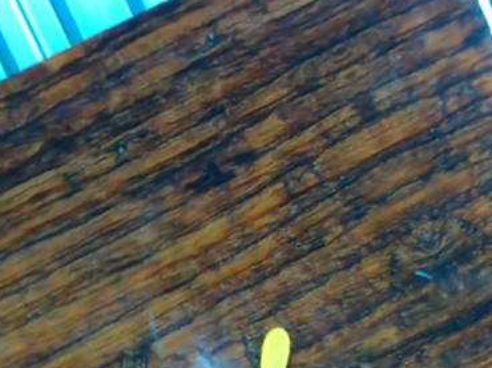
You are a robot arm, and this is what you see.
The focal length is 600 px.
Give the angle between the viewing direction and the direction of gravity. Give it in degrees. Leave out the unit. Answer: 6
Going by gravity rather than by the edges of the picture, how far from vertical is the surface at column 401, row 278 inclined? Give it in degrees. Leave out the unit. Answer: 90
